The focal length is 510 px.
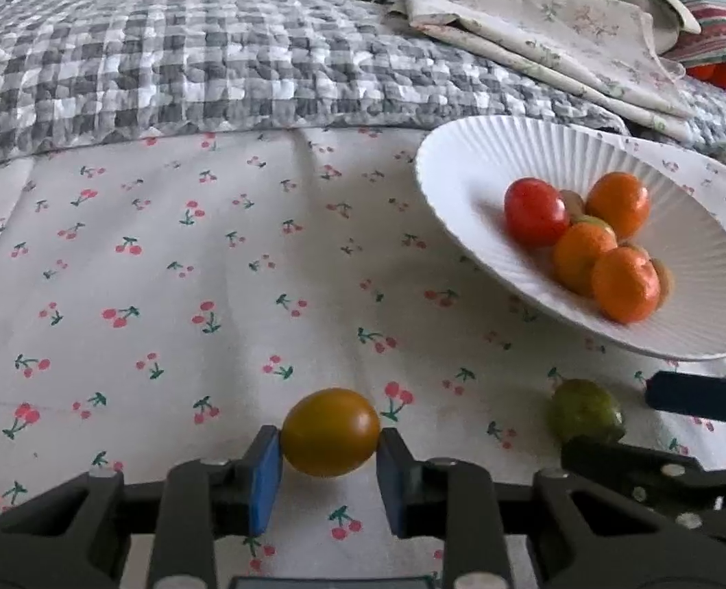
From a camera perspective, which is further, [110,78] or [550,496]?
[110,78]

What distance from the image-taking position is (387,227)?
275 mm

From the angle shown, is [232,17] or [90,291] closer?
[90,291]

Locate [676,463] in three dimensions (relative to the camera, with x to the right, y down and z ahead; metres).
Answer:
(0.098, 0.050, 0.130)

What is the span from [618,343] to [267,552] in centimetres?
14.7

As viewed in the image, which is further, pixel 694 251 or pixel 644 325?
pixel 694 251

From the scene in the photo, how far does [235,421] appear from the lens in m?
0.18

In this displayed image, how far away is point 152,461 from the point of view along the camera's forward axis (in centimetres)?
16.5

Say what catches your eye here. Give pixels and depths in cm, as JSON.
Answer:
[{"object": "smooth oval amber tomato", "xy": [329, 432], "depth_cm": 14.0}]

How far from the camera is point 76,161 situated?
293mm

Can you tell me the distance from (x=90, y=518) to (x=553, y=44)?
567 mm

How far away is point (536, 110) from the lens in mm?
381

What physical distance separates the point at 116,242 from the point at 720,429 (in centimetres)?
32.3

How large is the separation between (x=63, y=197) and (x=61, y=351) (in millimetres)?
127

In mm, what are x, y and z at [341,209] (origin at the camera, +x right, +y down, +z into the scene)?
(-11, -47, 279)

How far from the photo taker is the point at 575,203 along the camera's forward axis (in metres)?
0.28

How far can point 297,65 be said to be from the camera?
34.2 cm

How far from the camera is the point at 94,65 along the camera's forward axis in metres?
0.30
